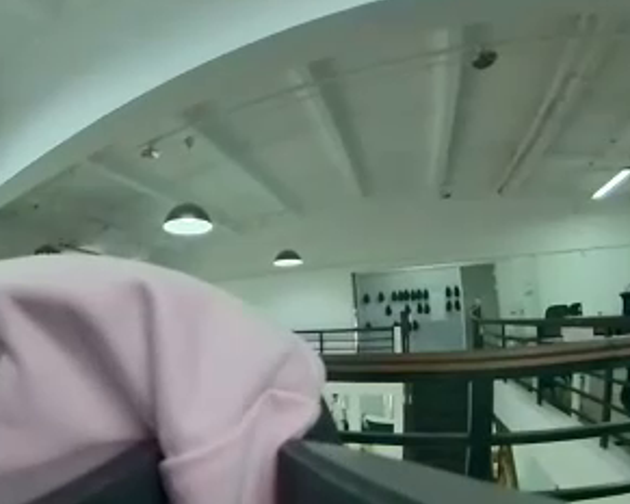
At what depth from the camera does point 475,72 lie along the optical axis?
377.9 centimetres

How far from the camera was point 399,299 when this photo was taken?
8.241 meters

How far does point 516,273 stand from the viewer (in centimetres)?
738.6

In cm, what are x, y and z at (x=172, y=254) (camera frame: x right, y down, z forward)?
(-330.3, 1.6, 714.5)

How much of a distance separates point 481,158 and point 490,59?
12.369 feet

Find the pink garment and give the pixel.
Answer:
(57, 355)

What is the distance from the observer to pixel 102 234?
19.234 ft

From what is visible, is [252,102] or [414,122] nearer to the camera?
[252,102]

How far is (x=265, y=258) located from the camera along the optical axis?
7.775 m

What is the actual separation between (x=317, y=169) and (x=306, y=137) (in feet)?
3.503

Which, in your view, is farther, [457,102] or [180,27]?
[457,102]

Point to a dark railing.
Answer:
(557, 347)

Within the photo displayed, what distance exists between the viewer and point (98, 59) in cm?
159.0

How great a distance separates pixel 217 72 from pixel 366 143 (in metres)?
4.372

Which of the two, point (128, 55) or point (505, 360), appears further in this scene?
point (128, 55)

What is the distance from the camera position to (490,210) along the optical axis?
23.759ft

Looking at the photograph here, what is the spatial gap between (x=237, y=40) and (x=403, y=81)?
131.25 inches

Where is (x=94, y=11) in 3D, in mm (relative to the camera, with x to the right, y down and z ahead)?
(-1505, -1885, 1802)

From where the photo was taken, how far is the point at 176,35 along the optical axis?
1.381 m
